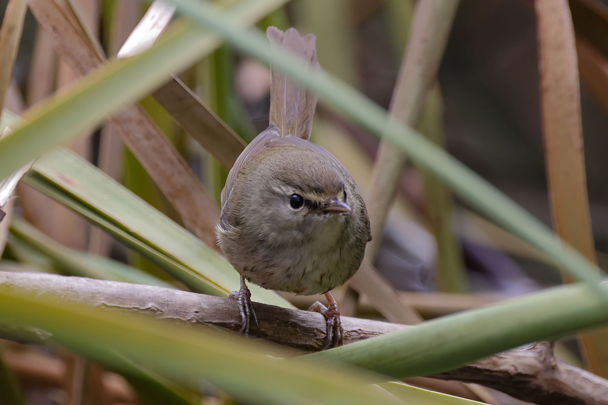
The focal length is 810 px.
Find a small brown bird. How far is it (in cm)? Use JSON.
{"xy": [292, 202], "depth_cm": 28.8}
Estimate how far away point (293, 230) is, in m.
0.28
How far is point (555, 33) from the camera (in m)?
0.30
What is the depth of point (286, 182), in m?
0.29
